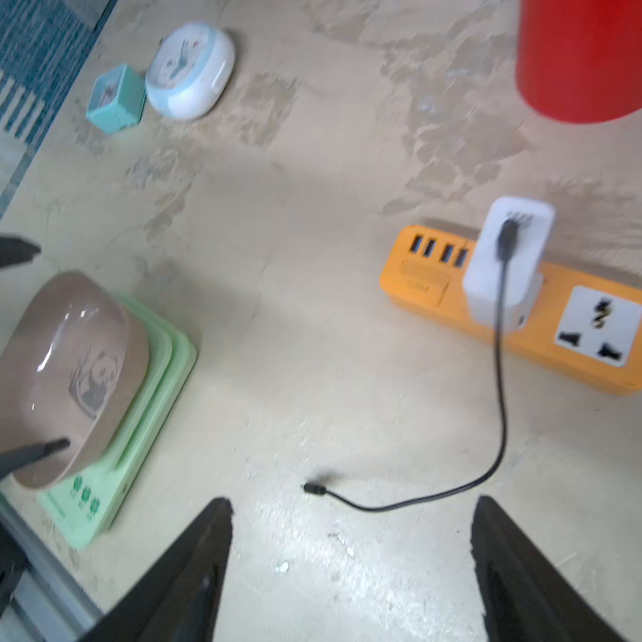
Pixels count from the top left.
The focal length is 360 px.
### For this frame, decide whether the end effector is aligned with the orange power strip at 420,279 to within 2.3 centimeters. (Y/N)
N

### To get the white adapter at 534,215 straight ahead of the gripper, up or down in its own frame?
up

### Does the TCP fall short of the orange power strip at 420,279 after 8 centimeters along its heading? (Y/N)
Y

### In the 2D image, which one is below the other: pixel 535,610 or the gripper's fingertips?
pixel 535,610

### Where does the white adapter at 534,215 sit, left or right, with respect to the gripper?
right

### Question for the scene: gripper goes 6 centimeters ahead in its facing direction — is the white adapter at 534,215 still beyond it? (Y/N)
Y

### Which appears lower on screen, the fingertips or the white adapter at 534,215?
the fingertips

